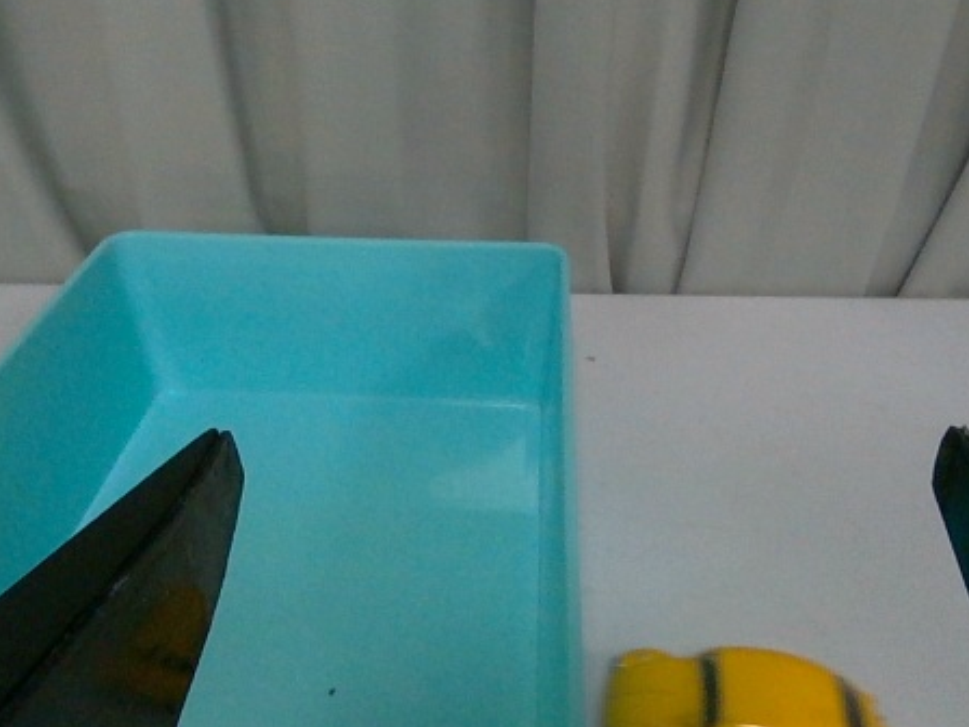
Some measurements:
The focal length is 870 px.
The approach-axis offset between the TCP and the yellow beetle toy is 101 mm.
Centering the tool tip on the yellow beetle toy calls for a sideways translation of 76 mm right.
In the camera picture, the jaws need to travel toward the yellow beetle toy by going down.
